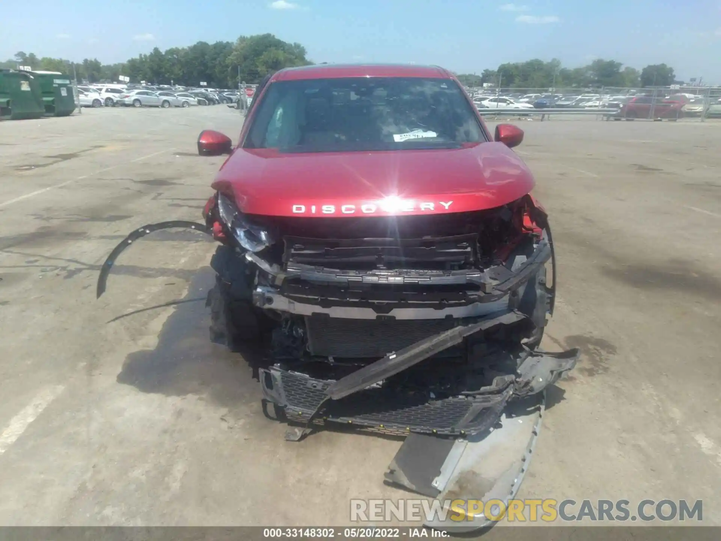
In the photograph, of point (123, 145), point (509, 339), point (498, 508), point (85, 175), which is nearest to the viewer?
point (498, 508)

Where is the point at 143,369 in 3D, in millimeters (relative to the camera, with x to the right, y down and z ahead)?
(-1507, 687, 4211)

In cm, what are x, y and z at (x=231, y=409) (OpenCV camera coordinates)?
(-79, 84, 369)

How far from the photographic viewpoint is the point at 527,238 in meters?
3.41

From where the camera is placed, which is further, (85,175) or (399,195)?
(85,175)

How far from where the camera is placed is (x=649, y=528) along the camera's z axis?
2.76 metres

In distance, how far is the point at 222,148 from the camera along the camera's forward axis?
16.1 ft

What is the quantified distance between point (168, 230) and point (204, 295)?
2877 mm

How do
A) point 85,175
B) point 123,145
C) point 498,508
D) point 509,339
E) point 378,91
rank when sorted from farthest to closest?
point 123,145 → point 85,175 → point 378,91 → point 509,339 → point 498,508

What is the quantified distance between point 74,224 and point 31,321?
11.7 feet

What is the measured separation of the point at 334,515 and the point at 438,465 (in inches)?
22.9

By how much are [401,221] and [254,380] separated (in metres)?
1.61

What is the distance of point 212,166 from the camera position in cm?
1420

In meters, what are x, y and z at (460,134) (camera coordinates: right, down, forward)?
(0.74, -1.00, 4.46)

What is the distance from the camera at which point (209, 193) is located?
34.8 feet

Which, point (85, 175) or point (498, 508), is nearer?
point (498, 508)

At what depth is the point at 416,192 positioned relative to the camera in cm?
313

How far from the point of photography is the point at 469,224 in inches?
129

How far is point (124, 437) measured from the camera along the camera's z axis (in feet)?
11.2

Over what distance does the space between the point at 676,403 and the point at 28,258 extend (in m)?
6.39

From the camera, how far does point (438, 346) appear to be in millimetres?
3055

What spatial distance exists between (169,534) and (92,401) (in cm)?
142
